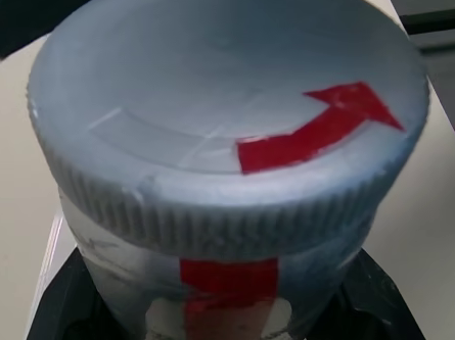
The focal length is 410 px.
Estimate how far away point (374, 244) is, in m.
0.255
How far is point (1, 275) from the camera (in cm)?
25.7
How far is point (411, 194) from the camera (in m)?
0.276
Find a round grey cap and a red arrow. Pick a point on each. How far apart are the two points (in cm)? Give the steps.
Round grey cap: at (226, 111), depth ≈ 5.4 cm
Red arrow: at (354, 103), depth ≈ 5.4 cm
Offset across the image ≈ 1.7 cm
Depth offset = 5.4 - 5.4 = 0.0 cm
Distance = √(offset across the image² + depth offset²) = √(1.7² + 0.0²) = 1.7 cm
